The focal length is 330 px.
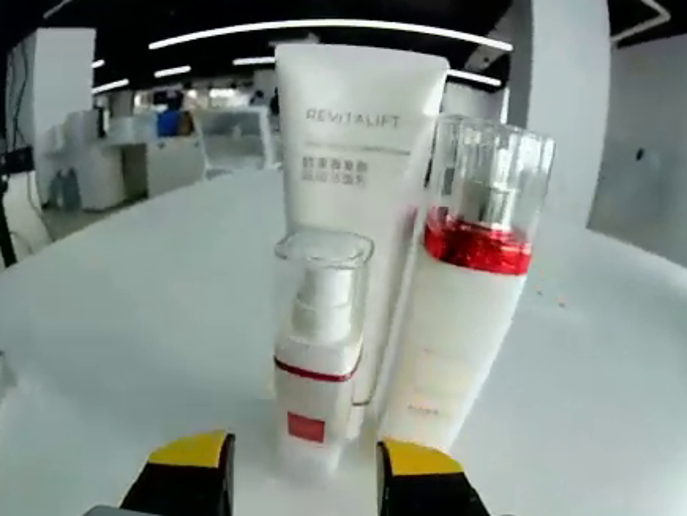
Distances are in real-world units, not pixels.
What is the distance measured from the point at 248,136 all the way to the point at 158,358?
5.423ft

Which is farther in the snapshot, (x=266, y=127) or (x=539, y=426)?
(x=266, y=127)

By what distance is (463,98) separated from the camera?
464.5cm

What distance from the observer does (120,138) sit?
2.472 metres

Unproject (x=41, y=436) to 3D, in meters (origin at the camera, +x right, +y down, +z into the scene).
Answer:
(-0.178, 0.104, 0.116)

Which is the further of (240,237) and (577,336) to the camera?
(240,237)

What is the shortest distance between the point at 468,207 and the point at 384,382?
0.088 meters

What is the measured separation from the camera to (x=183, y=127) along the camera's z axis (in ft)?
7.851

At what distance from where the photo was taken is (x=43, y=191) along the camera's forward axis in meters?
2.752

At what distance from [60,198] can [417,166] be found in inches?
168.47

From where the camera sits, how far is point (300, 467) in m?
0.128

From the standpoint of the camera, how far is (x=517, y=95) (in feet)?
7.471

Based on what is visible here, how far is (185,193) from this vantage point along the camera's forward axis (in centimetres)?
64.9

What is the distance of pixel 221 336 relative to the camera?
238 millimetres

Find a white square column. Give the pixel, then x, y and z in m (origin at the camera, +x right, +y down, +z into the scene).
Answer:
[556, 98], at (1.655, -1.243, 1.976)

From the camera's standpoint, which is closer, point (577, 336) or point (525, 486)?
point (525, 486)

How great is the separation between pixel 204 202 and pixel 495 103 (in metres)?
5.382

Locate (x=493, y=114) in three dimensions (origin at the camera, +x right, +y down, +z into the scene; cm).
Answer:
(241.9, -230.6, 462.0)
